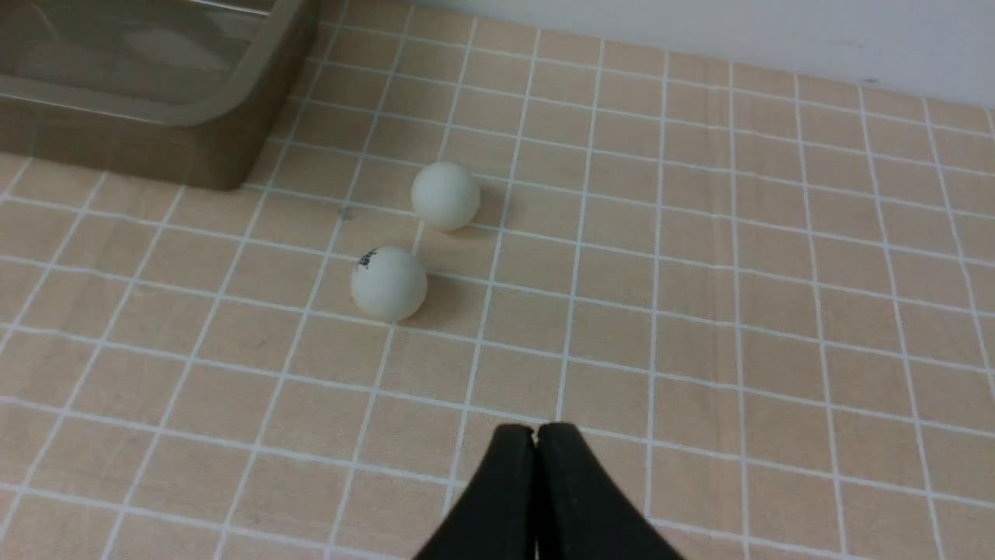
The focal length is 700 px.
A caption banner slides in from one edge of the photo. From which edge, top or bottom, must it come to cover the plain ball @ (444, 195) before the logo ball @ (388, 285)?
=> Top.
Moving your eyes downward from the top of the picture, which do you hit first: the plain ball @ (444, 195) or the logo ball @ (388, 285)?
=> The plain ball.
